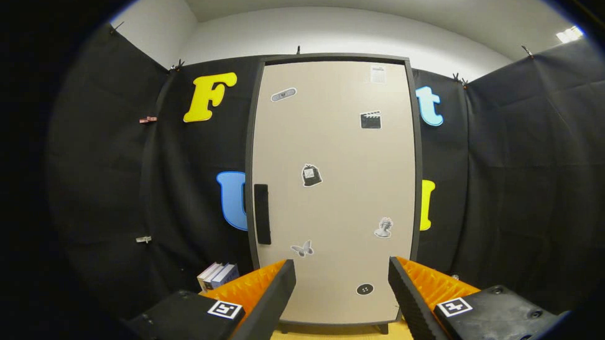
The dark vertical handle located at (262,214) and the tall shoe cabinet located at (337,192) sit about 0.178 m from each other.
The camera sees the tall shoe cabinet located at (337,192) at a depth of 0.427 m.
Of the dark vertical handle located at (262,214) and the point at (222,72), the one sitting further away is the point at (222,72).
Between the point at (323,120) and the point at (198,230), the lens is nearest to the point at (323,120).
